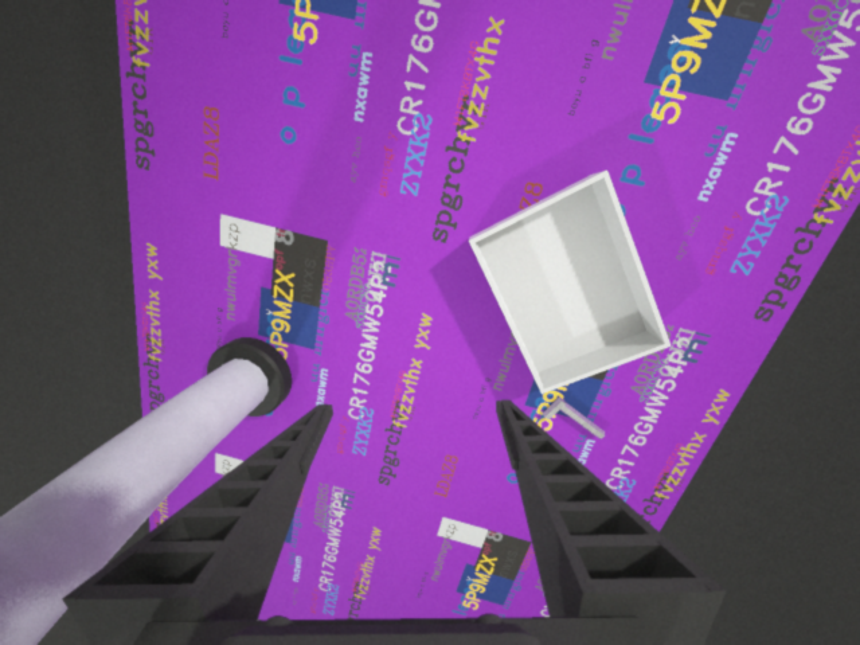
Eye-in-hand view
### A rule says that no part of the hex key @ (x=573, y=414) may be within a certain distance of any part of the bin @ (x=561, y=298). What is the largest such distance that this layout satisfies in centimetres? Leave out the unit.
3.1

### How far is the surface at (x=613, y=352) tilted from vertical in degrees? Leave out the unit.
0

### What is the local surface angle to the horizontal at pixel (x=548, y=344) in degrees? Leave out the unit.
0

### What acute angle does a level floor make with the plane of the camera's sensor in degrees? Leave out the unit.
20

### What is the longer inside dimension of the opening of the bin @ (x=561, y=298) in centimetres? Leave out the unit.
14.7

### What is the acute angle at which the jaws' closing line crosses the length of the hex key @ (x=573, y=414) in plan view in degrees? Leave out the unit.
38

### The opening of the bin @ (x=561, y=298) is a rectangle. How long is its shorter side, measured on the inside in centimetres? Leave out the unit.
10.6

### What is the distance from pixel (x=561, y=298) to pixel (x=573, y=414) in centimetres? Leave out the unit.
12.2

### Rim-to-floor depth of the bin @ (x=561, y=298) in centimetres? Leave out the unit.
3.4

